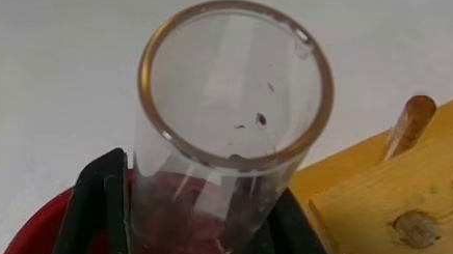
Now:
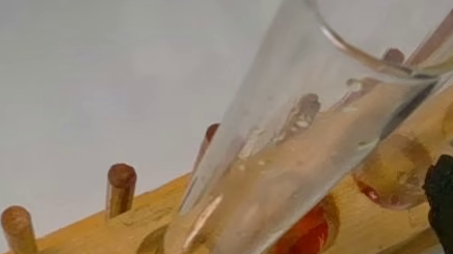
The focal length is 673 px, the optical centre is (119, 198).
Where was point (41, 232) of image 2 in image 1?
[445, 97]
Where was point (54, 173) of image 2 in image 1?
[450, 40]
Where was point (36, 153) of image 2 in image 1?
[429, 23]
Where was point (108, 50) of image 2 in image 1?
out of view
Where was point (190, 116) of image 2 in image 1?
out of view
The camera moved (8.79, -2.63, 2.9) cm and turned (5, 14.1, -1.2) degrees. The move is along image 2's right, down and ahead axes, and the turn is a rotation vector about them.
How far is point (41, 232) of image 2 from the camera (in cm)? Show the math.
Same point in image 1: (445, 97)
Lens distortion: small
Corrected for the turn = (445, 97) rotated by (-5, -14.1, 1.2) degrees = (258, 167)
Disparity in x = 258 - 41 = 217 px
Pixels from centre = 258 - 119 = 139 px
Depth = (focal length * move right - pixels from centre * move ahead) / disparity = (673 * 8.79 - 139 * 2.9) / 217 = (5915.67 - 403.1) / 217 = 5512.57 / 217 = 25.4 cm
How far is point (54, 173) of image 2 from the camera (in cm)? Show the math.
Same point in image 1: (450, 40)
Lens distortion: small
Corrected for the turn = (450, 40) rotated by (-5, -14.1, 1.2) degrees = (262, 116)
Disparity in x = 262 - 54 = 208 px
Pixels from centre = 262 - 119 = 143 px
Depth = (focal length * move right - pixels from centre * move ahead) / disparity = (673 * 8.79 - 143 * 2.9) / 208 = (5915.67 - 414.7) / 208 = 5500.97 / 208 = 26.4 cm
